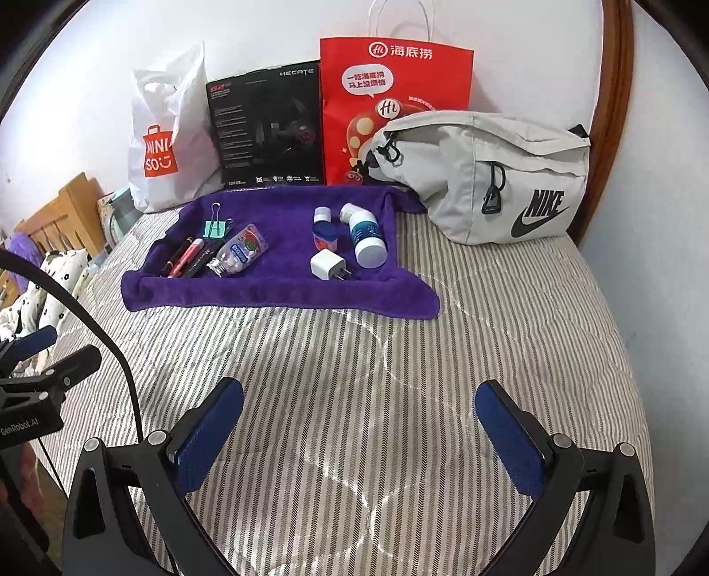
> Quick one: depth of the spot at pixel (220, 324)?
273 millimetres
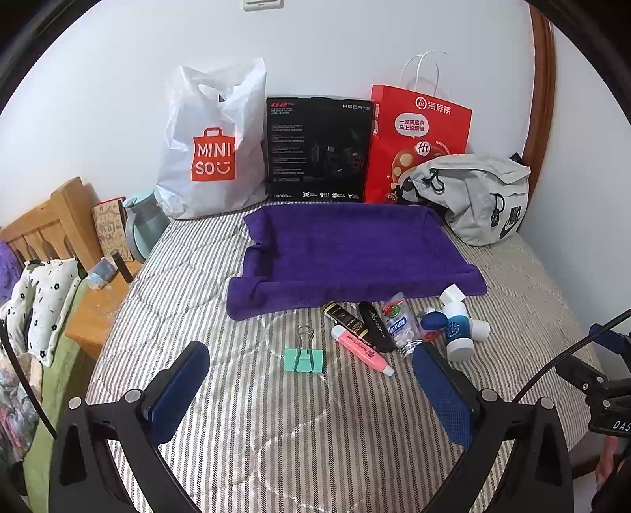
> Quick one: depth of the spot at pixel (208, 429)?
193 millimetres
